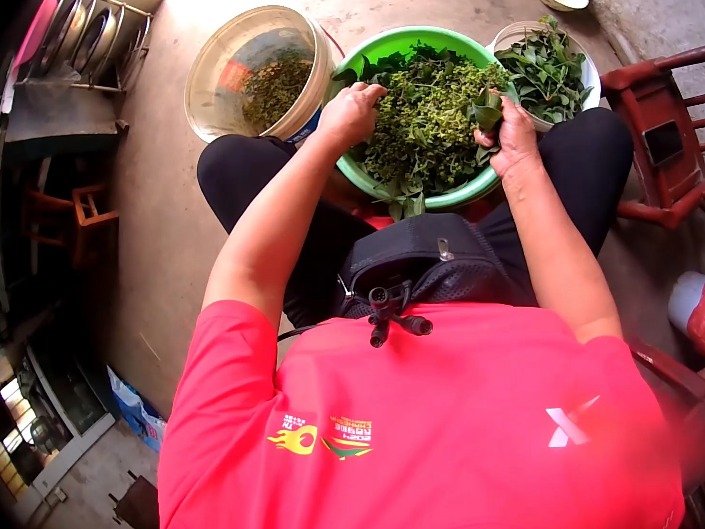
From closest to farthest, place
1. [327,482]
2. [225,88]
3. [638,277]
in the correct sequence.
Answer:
1. [327,482]
2. [225,88]
3. [638,277]

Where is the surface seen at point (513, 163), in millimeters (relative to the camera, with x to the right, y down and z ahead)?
(191, -125, 301)

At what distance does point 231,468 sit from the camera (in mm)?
135

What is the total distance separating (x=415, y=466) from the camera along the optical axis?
14.0 cm

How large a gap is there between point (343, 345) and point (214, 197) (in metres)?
0.30

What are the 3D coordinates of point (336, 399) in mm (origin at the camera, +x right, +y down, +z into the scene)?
(-13, 88, 179)

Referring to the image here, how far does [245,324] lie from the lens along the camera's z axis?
229mm

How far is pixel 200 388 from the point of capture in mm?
183

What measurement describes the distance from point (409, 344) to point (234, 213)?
299mm

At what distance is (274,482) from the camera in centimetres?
13.2

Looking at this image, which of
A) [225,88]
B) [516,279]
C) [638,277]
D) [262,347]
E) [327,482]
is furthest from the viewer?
[638,277]

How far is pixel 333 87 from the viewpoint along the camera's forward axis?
1.485 ft

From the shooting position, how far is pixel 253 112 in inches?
26.00

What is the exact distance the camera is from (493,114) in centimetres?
28.8

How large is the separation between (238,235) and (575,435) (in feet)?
1.10

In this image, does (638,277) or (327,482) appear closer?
(327,482)

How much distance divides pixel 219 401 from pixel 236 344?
1.94 inches

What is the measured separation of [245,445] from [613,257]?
106.7cm

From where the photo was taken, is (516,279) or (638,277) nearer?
(516,279)

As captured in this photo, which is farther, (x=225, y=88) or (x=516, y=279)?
(x=225, y=88)

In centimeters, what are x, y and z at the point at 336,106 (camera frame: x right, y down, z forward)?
(-2.9, -22.8, 38.3)

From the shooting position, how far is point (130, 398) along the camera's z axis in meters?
1.25

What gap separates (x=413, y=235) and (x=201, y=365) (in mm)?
246
